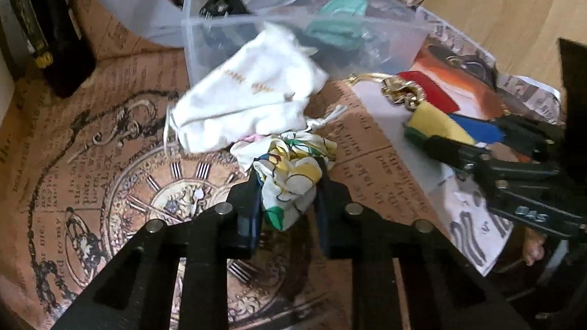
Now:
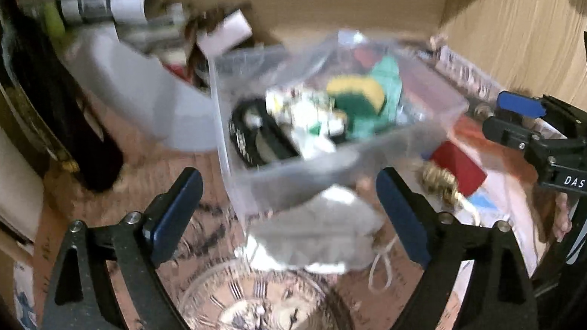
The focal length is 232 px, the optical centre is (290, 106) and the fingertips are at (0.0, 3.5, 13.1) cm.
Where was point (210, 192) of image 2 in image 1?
[171, 81]
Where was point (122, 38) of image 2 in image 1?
out of view
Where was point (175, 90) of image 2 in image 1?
out of view
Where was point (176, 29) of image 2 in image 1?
out of view
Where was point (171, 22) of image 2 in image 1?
out of view
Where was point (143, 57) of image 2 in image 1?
out of view
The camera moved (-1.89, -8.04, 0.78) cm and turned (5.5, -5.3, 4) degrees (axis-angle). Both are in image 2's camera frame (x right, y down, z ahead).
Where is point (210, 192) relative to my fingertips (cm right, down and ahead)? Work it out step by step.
Same point in image 1: (171, 81)
Lens distortion: too large to triangulate
Estimated depth ~ 20.6 cm
Right of the camera ~ -7.7 cm
Down from the camera ~ 8.4 cm
Offset = (right, down, depth) - fingertips = (-7.7, 8.4, 20.6) - (0.0, 3.5, 13.1) = (-7.7, 4.9, 7.5) cm
Between the fingers? no
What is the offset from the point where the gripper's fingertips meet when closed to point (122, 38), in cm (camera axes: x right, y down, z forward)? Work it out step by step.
Same point in image 1: out of view, so can't triangulate
Estimated depth ~ 19.8 cm
Right of the camera ~ -18.6 cm
Down from the camera ~ -7.5 cm
Offset = (right, down, depth) - fingertips = (-18.6, -7.5, 19.8) - (0.0, 3.5, 13.1) = (-18.6, -11.0, 6.7) cm
Between the fingers? no
